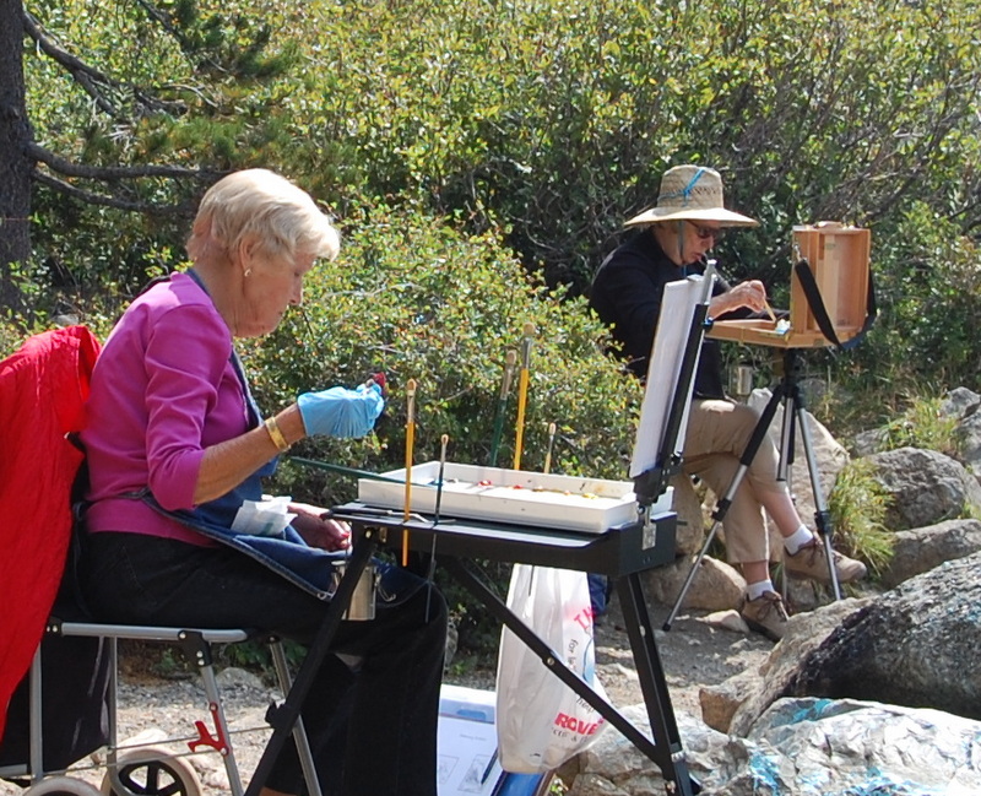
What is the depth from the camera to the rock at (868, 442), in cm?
859.4
